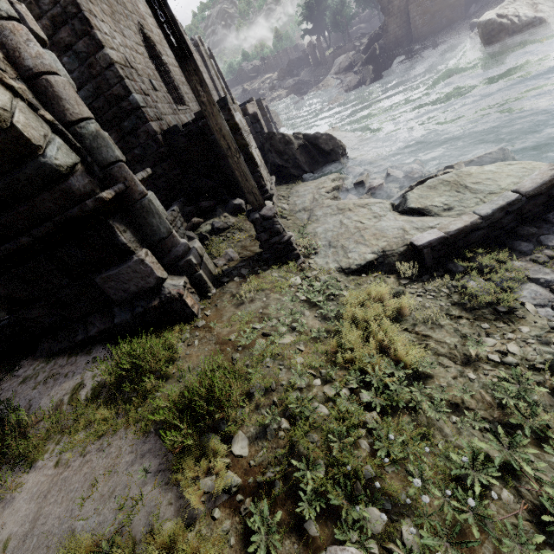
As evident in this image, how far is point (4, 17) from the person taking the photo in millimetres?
3471

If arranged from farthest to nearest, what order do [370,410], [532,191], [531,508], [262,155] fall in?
1. [262,155]
2. [532,191]
3. [370,410]
4. [531,508]

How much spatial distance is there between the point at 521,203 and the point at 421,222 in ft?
5.26

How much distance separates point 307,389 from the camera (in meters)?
3.38

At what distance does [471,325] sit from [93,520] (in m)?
4.98

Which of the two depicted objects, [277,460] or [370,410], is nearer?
[277,460]

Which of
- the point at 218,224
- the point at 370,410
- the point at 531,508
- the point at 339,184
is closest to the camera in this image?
the point at 531,508

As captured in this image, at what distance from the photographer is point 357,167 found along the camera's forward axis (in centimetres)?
1196

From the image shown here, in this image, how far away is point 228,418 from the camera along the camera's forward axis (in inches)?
126

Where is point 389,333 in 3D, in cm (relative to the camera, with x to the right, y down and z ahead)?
(160, 80, 392)

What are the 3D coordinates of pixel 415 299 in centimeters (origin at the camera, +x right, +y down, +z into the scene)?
(233, 37, 464)

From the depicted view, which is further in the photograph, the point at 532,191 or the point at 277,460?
the point at 532,191

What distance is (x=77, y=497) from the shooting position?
2867 millimetres

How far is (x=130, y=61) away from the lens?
8.07m

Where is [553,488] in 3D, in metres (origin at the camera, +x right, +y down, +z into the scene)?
(2.17, 1.66, 2.17)

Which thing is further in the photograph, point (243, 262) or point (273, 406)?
point (243, 262)

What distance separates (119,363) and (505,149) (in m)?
11.6

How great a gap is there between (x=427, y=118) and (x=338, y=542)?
21.2 m

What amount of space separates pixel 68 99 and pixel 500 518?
6.69 meters

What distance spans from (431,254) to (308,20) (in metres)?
96.4

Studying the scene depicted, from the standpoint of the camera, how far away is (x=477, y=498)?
2.26m

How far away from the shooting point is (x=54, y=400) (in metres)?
4.07

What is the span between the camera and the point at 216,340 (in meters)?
4.35
